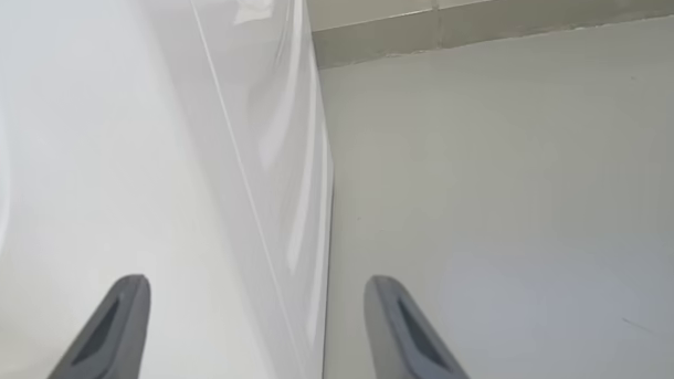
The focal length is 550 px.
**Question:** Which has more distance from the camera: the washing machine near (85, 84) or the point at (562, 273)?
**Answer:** the point at (562, 273)

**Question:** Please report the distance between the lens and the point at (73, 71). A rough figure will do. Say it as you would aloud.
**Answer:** nineteen centimetres

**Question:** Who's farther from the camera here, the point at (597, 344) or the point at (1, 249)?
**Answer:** the point at (597, 344)

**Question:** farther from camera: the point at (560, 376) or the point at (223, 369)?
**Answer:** the point at (560, 376)

